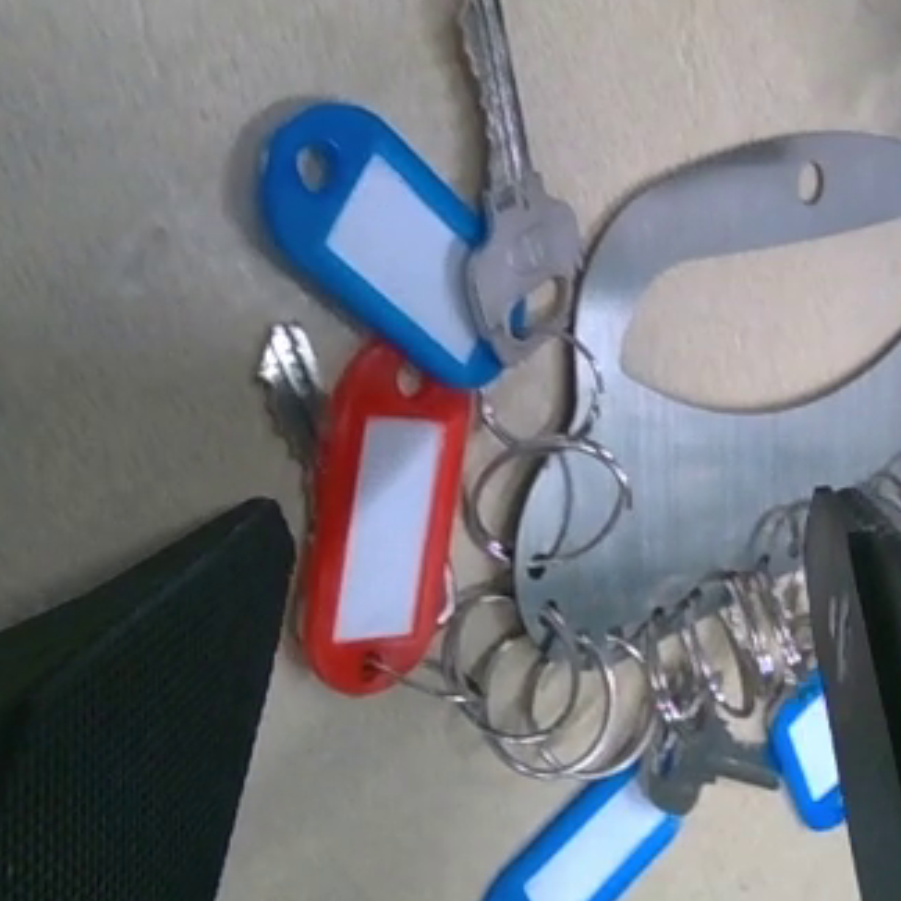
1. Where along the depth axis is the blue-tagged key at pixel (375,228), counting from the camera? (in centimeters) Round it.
15 centimeters.
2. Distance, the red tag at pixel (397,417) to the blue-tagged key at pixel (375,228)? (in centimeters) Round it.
Estimated: 3 centimeters.
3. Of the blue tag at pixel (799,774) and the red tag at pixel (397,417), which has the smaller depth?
It's the red tag.
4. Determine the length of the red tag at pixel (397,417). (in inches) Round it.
I'd guess 2 inches.
